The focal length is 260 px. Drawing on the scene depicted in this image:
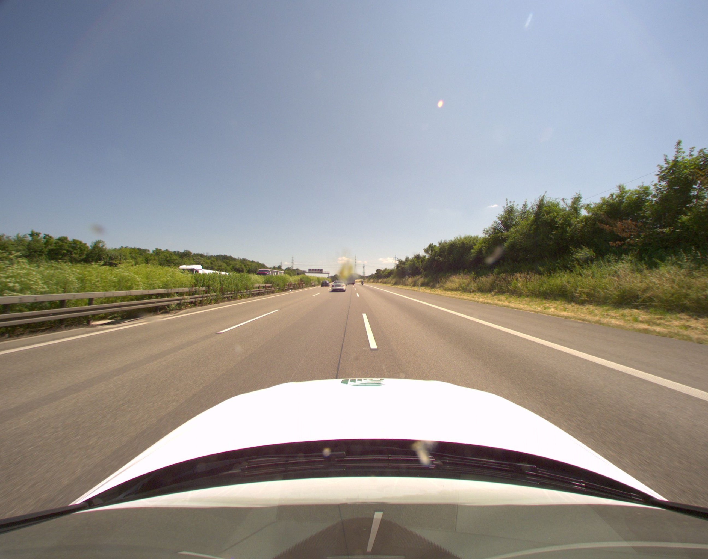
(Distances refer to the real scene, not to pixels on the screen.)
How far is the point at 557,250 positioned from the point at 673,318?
11047 mm

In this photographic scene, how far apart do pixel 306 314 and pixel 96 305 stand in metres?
7.53

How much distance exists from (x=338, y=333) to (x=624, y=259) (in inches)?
646

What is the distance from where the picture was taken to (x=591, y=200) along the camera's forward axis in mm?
17155

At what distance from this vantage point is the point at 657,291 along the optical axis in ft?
33.2

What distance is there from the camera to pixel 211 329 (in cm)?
858

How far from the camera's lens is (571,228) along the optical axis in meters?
17.8

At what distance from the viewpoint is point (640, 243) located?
14156mm

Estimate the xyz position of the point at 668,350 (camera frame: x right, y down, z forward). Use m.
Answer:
(6.38, 1.47, 5.46)

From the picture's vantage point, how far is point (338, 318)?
411 inches

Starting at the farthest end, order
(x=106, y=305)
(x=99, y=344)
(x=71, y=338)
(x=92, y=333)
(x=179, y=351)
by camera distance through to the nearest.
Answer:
(x=106, y=305) → (x=92, y=333) → (x=71, y=338) → (x=99, y=344) → (x=179, y=351)

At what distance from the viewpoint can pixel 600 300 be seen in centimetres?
1227

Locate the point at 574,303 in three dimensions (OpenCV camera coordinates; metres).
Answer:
(10.85, 1.27, 13.31)

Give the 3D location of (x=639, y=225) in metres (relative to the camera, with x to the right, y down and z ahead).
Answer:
(14.90, -2.77, 14.04)

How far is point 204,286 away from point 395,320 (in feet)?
41.1

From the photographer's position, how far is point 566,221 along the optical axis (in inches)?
776

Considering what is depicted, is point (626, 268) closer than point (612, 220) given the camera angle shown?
Yes

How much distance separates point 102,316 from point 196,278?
547 centimetres

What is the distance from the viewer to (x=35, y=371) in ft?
15.3

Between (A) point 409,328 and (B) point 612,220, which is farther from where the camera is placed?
(B) point 612,220

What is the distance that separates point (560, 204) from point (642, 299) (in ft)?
40.2

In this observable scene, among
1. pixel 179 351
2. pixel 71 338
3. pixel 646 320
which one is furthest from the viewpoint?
pixel 646 320
